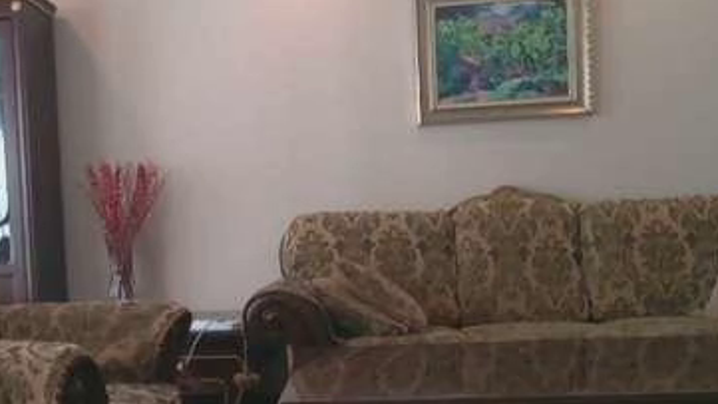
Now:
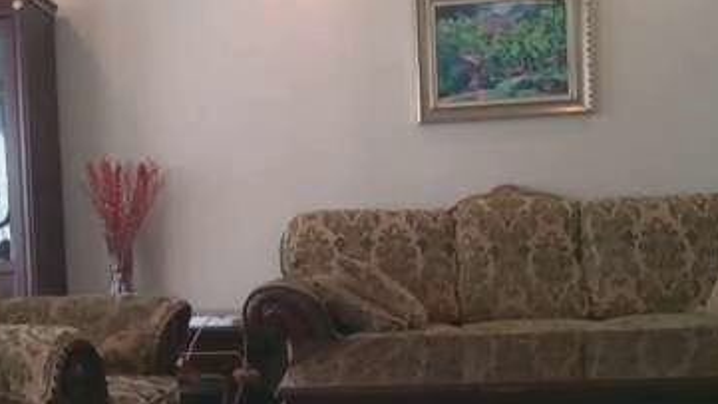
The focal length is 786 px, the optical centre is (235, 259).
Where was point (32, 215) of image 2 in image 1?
[32, 217]
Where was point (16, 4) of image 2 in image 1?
[15, 6]
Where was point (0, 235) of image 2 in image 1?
[0, 234]
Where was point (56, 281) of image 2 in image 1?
[56, 283]
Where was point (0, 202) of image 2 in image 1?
[0, 201]
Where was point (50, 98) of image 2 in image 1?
[49, 99]
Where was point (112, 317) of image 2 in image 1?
[112, 326]
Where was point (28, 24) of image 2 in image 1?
[27, 26]
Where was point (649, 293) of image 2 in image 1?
[648, 296]
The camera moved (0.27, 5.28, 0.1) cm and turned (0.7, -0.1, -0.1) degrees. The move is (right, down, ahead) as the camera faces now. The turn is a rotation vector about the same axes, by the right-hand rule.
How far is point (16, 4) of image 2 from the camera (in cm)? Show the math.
Same point in image 1: (15, 6)
Lens distortion: small
Without the rotation = (15, 6) rotated by (-0.7, 0.1, 0.1) degrees = (18, 16)
Disparity in y = 16 - 4 = 12 px
Pixels from centre = 16 - 259 = -243 px
Depth = (focal length × move down - pixels from centre × move ahead) / disparity = (786 × 5.28 - (-243) × 0.1) / 12 = (4150.08 - (-24.3)) / 12 = 4174.38 / 12 = 347.9 cm
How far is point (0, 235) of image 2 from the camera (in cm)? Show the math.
Same point in image 1: (0, 234)
Lens distortion: small
Without the rotation = (0, 234) rotated by (-0.7, 0.1, 0.1) degrees = (2, 243)
Disparity in y = 243 - 235 = 8 px, too small to triangulate
Depth by eye ≈ 357.3 cm
